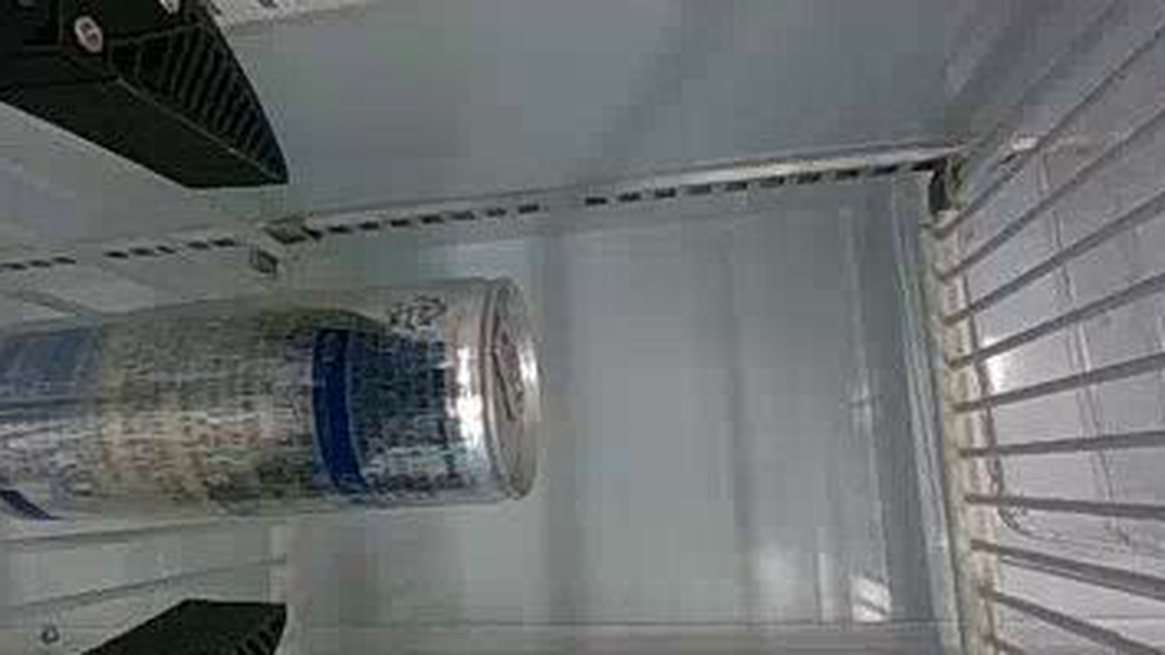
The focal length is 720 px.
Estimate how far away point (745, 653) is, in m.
0.290
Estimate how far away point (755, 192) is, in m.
0.292
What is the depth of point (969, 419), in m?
0.260
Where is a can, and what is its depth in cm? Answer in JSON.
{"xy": [251, 403], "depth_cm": 15.3}
